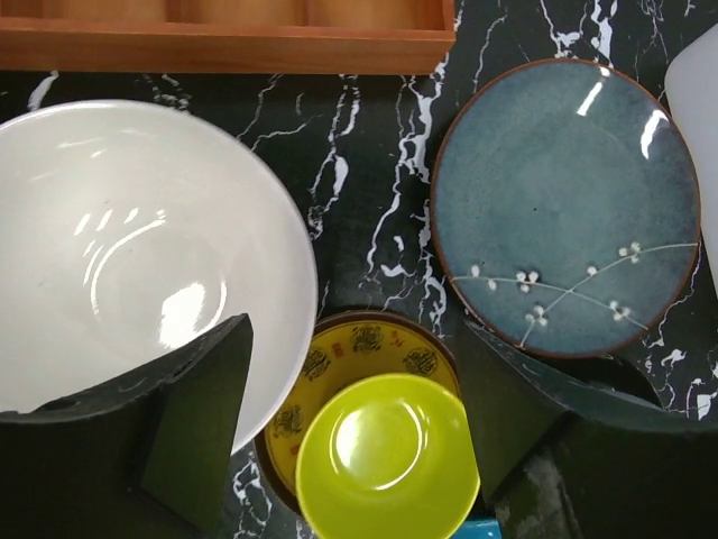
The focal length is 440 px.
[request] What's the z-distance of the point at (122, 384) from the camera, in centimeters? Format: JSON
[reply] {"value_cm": 8.7}
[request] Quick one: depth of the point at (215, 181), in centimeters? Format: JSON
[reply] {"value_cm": 22.8}
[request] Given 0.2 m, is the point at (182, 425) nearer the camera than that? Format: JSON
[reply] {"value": true}
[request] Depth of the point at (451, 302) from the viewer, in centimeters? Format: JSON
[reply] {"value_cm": 32.0}
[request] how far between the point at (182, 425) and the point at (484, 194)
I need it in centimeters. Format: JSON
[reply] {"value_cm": 27.0}
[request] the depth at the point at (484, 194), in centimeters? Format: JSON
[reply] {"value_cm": 31.2}
